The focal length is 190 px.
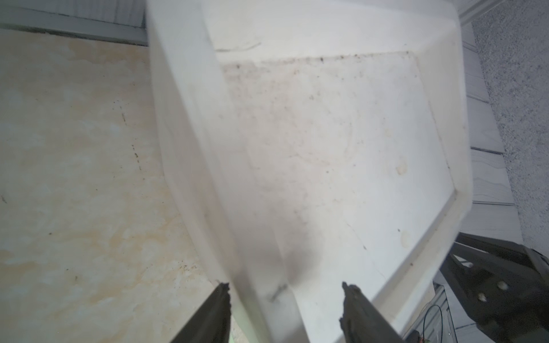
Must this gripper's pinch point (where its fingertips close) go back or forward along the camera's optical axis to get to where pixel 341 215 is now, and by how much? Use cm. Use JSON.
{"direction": "forward", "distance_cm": 2.5}

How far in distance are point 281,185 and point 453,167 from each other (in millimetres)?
210

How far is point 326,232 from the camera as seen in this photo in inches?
4.46

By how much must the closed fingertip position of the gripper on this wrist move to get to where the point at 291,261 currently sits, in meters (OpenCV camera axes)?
(0.006, -0.011, 0.006)

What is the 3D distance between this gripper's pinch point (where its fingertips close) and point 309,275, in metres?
0.019

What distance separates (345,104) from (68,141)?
1.069ft

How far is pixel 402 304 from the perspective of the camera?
128 mm

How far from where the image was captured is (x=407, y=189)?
16.0cm

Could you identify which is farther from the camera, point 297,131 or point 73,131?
point 73,131

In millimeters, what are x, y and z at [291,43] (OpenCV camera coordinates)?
(6, -68, 100)

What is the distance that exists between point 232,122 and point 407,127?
0.165 m

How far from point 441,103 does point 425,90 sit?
20 millimetres

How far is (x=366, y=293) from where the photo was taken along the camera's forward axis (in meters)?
0.126

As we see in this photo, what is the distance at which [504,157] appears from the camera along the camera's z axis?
490mm

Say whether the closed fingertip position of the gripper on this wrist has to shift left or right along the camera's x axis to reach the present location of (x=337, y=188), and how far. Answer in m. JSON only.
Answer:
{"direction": "right", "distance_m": 0.036}

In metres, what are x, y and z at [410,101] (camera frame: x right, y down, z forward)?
(0.119, -0.069, 0.175)

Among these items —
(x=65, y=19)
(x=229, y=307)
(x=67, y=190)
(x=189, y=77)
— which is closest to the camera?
(x=189, y=77)

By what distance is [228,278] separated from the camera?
100mm

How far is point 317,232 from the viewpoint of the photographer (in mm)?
110

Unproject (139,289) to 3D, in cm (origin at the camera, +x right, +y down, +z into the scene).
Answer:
(-18.7, 13.5, 25.5)

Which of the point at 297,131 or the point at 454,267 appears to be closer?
the point at 297,131

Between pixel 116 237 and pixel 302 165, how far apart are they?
277mm

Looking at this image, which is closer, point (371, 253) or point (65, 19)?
point (371, 253)

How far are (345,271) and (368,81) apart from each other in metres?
0.129

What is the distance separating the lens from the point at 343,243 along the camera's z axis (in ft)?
0.391

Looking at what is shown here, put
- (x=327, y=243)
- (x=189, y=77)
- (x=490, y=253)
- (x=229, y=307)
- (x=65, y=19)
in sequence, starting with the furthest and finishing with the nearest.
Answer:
(x=65, y=19)
(x=490, y=253)
(x=327, y=243)
(x=229, y=307)
(x=189, y=77)

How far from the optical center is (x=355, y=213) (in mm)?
127
